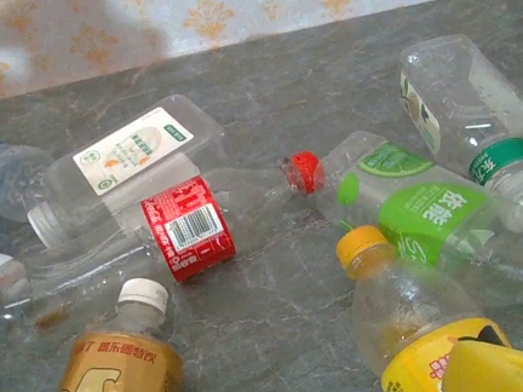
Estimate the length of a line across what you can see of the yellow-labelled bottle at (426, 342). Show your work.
Physical span ≈ 5.7 cm
Edges: (379, 376), (476, 308)
Apparent span = sqrt((476 - 379)^2 + (376 - 308)^2) = 118 px
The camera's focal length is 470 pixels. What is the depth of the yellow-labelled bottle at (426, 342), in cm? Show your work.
Distance from the camera = focal length * physical span / apparent span = 470 * 5.7 / 118 = 22.7 cm
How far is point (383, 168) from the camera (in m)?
0.30
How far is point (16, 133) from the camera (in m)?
0.54
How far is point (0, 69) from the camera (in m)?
0.59
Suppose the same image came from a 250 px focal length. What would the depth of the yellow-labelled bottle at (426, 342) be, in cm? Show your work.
Distance from the camera = focal length * physical span / apparent span = 250 * 5.7 / 118 = 12.1 cm
